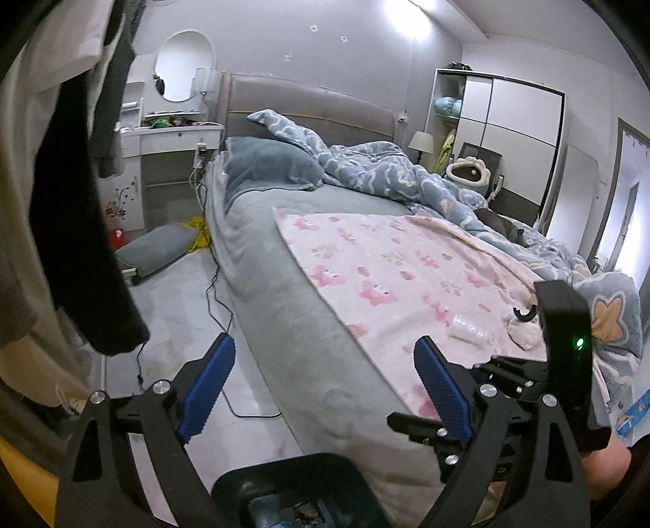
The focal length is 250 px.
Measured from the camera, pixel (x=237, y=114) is 128 cm away.
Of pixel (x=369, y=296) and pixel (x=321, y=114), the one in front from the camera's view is pixel (x=369, y=296).
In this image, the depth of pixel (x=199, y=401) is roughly 7 cm.
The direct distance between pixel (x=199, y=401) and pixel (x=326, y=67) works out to 219 cm.
